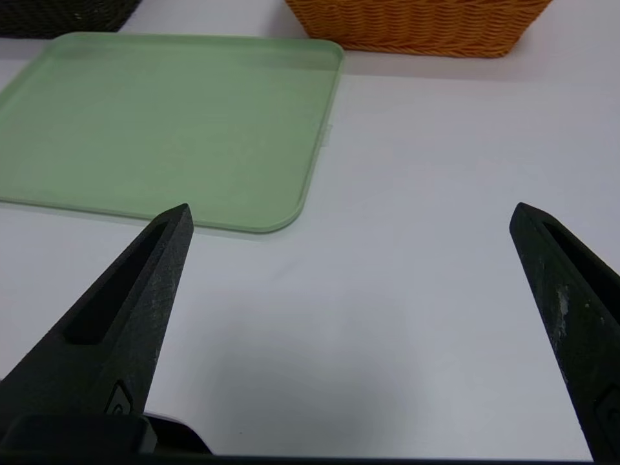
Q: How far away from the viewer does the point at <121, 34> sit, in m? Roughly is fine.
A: The camera is 0.53 m from the point at <121, 34>.
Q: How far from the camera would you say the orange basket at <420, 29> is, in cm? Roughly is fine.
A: Roughly 43 cm from the viewpoint.
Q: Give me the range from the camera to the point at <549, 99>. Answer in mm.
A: It's 404 mm away.
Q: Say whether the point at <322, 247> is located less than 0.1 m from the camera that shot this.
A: Nope.
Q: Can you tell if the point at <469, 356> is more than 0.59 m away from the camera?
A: Nope.
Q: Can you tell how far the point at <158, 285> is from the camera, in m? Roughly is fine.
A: Maybe 0.10 m.
